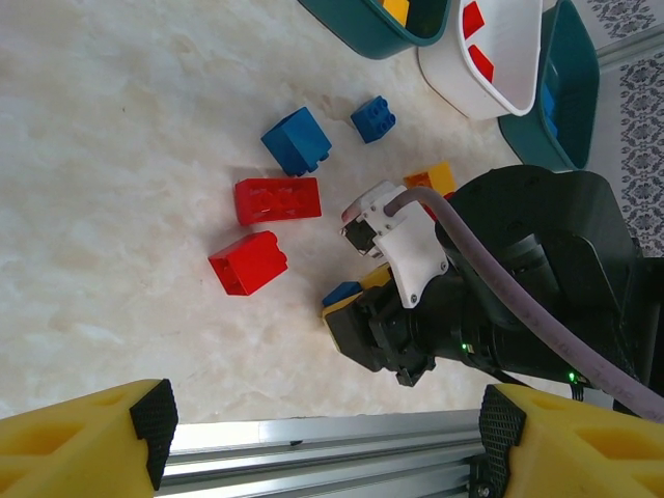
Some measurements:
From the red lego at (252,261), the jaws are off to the right as seen in the photo.
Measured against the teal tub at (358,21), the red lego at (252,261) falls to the left in the image.
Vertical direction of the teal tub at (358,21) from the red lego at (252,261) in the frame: up
